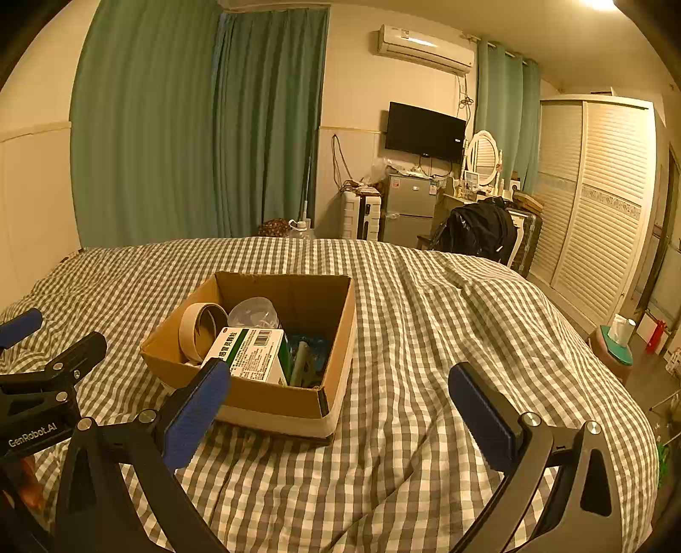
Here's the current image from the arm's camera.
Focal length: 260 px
Need depth of the spot at column 474, row 187 from the camera. Give it in cm.

199.3 centimeters

The spot at column 290, row 375 and the spot at column 343, row 171: distance, in cm?

210.8 centimeters

Guess how far the spot at column 290, row 375 is from the lens. Give it in cm.

28.3 centimeters

How far into the scene is the spot at column 125, row 242, counting from the camera, in cm?

95.4 centimeters

quick q: the spot at column 343, row 171 under 100 centimeters from the cam? Write 1 for yes and 0 for no.

0

